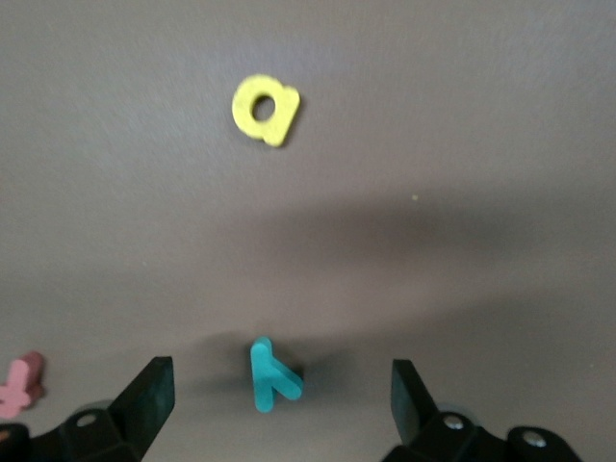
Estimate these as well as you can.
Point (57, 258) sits 0.17 m from the camera.
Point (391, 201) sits 0.16 m from the camera.
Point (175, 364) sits 0.18 m from the camera.
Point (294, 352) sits 0.18 m from the camera.
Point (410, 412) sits 0.12 m from the camera.
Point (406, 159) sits 0.16 m from the camera.
